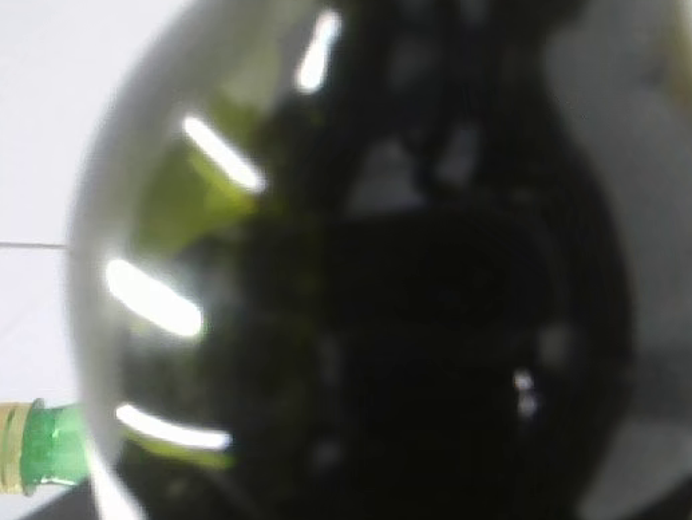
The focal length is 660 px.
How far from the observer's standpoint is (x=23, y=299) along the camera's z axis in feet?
1.190

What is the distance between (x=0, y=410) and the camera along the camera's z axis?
0.751 feet

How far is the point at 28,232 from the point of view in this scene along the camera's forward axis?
358 mm

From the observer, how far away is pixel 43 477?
0.224 metres

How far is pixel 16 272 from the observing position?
362 mm

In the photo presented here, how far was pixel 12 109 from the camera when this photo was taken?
1.171 ft

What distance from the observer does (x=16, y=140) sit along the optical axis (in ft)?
1.172

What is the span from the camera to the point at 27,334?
36.4 centimetres
